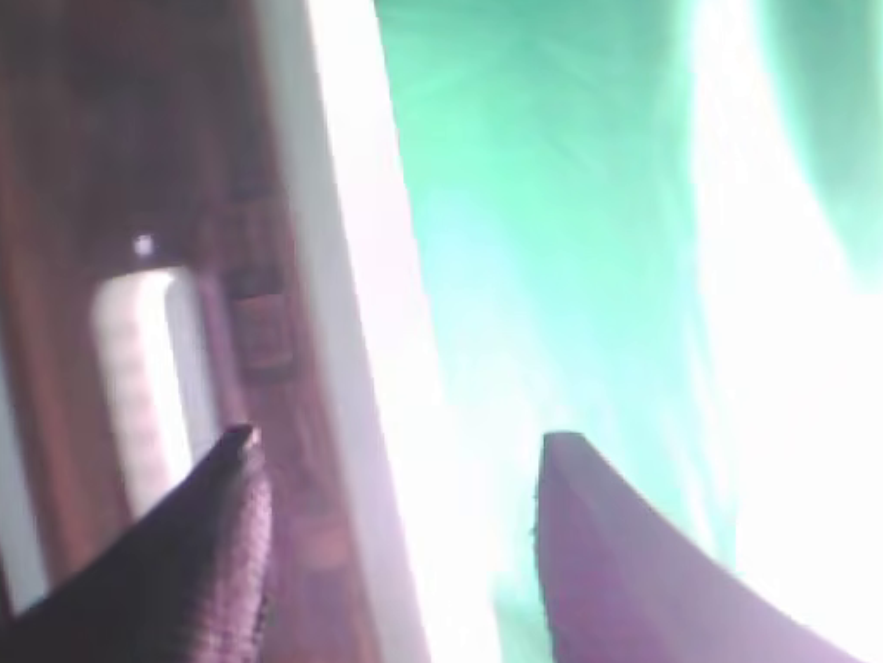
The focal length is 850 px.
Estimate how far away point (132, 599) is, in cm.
7.4
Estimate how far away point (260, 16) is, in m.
0.207
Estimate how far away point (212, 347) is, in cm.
21.1
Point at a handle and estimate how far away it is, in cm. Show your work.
Position in the image: (142, 388)
Endpoints: (107, 400), (209, 380)
Apparent span = √((209 - 107)² + (400 - 380)²) = 104 px
Real span ≈ 2.5 cm
Distance from the camera = focal length · real span / apparent span = 850 · 2.5 / 104 = 20.4 cm
